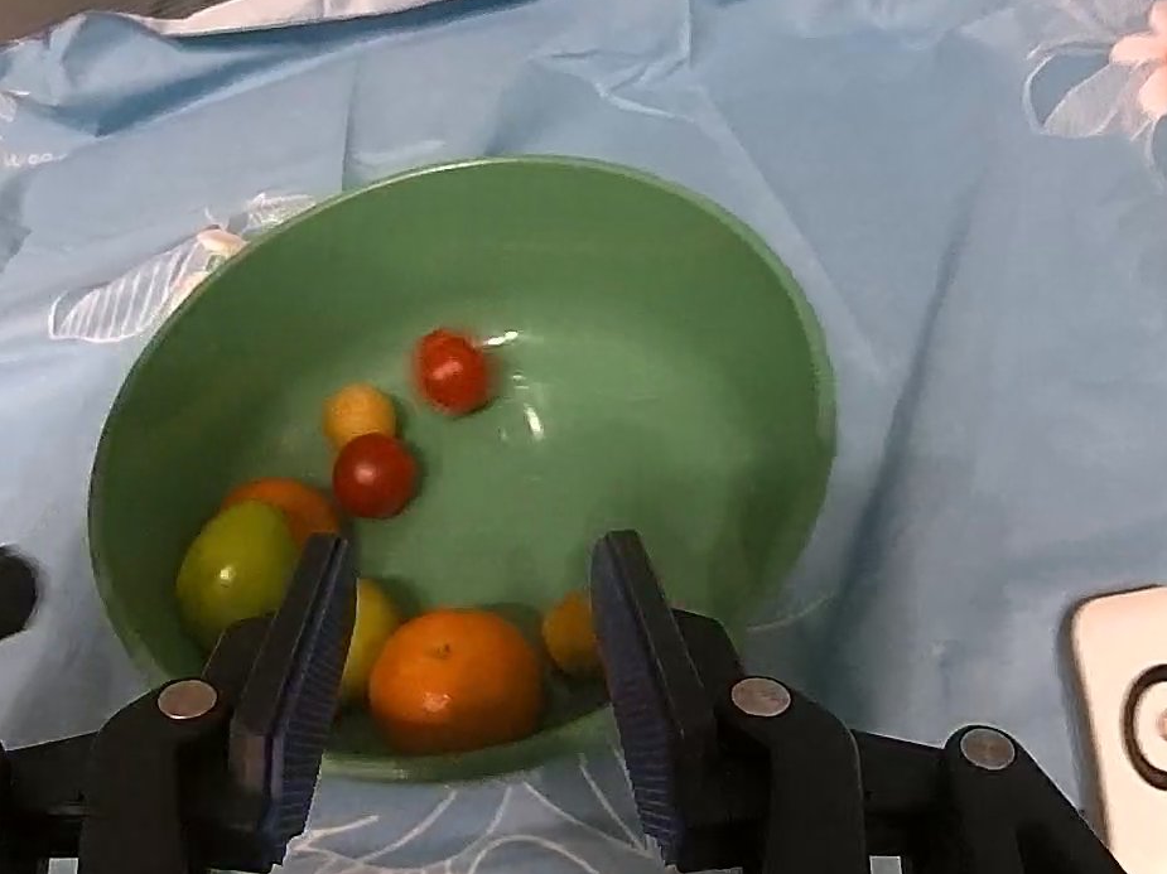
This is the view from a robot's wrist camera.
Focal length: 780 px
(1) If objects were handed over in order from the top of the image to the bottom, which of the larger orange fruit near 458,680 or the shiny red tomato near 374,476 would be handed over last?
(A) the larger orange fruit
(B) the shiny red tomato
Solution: A
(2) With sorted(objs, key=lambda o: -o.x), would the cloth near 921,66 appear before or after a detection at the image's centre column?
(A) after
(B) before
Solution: B
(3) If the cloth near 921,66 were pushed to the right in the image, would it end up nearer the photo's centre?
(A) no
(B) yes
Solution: A
